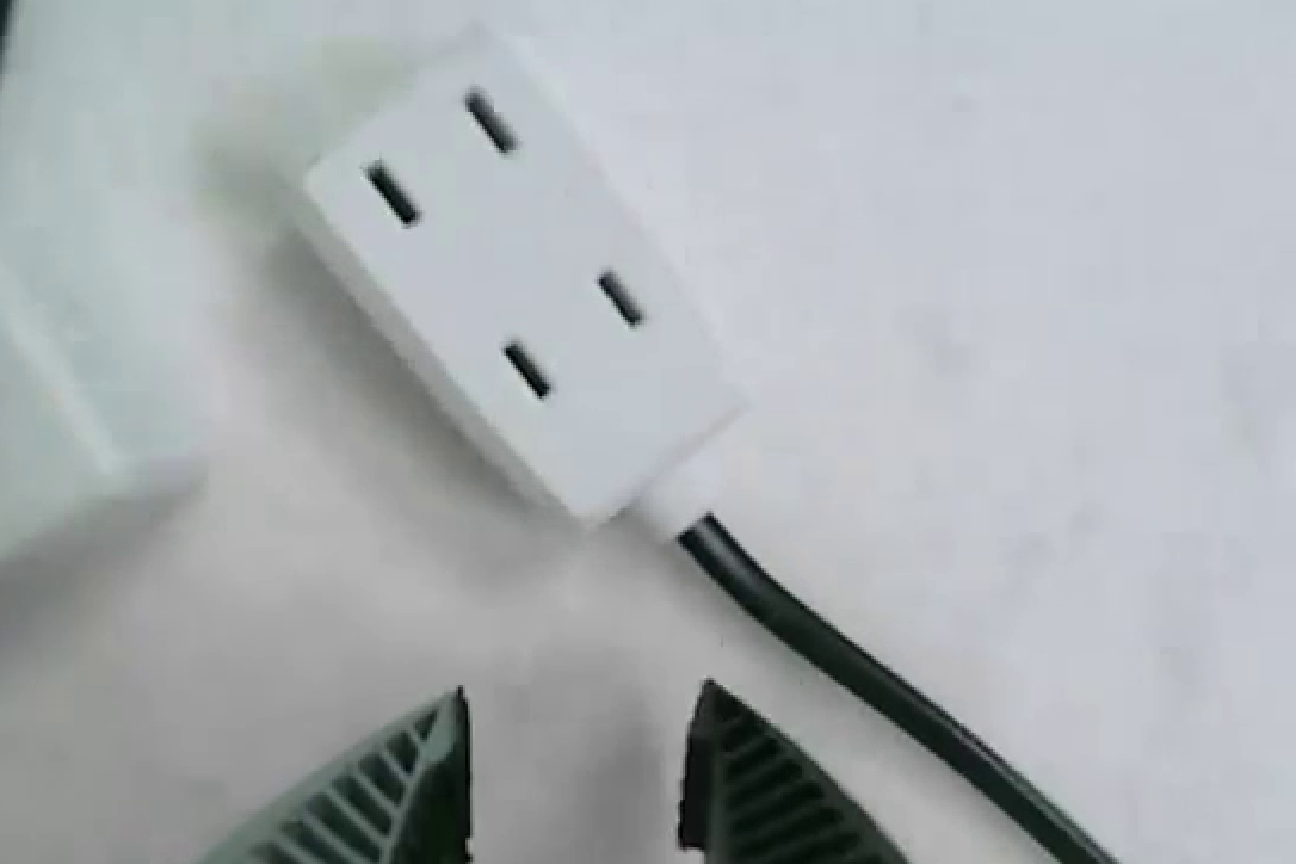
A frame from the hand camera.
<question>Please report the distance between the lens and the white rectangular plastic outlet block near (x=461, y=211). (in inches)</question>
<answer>4.4 inches</answer>
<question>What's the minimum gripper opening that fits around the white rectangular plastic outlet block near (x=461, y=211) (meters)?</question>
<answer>0.028 meters</answer>
